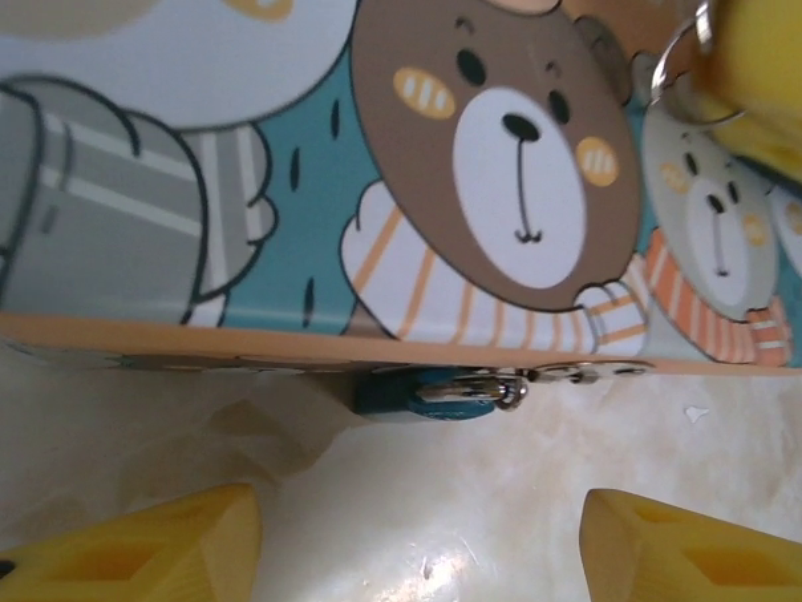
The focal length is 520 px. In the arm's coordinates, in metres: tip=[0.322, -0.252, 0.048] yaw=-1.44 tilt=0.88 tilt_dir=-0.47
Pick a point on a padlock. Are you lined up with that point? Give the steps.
Padlock: pixel (422, 394)
Going straight down, the gripper lands at: (336, 498)
Offset right in the image ≈ 0.001 m
Offset up in the image ≈ 0.022 m
Image right, in the arm's axes = (cos(yaw), sin(yaw)) = (cos(-1.44), sin(-1.44)) = (0.130, -0.991)
Image up, in the arm's axes = (-sin(yaw), cos(yaw)) = (0.991, 0.130)
Move = offset right × image right + offset up × image up = 0.001 × (0.130, -0.991) + 0.022 × (0.991, 0.130) = (0.022, 0.002) m
Goal = tip + move = (0.322, -0.252) + (0.022, 0.002) = (0.344, -0.250) m
Distance to move = √(0.022² + 0.002²) = 0.022 m
Lined up (within 0.02 m)? 0.022 ≥ 0.02, so no
